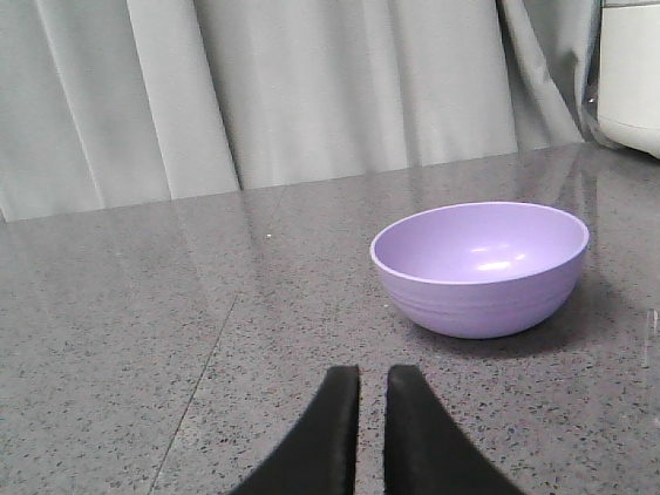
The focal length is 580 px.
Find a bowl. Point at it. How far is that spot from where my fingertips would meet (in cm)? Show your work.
Where the fingertips would meet: pixel (373, 408), depth ≈ 12.0 cm
Bowl: pixel (473, 270), depth ≈ 41.3 cm
Ahead = object depth - fingertip depth = 41.3 - 12.0 = 29.3 cm
Right of the fingertips ≈ 7.1 cm
Down from the fingertips ≈ -2.5 cm
Straight-line distance = √(ahead² + right² + down²) = √(29.3² + 7.1² + (-2.5)²) = 30.3 cm
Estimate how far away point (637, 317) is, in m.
0.363
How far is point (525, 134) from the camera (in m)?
0.789
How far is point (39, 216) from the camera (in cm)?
80.6
